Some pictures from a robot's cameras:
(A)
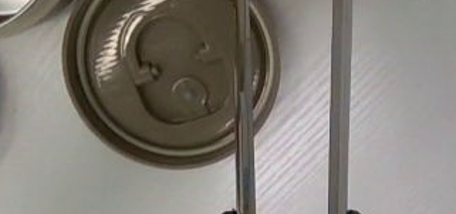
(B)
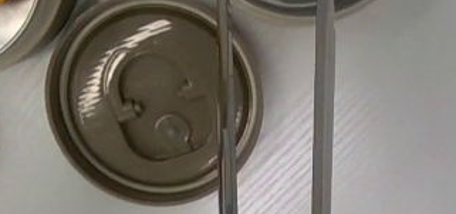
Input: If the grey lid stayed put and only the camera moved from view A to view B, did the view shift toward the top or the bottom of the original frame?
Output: the top
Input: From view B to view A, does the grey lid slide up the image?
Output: yes
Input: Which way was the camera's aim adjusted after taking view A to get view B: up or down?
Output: up
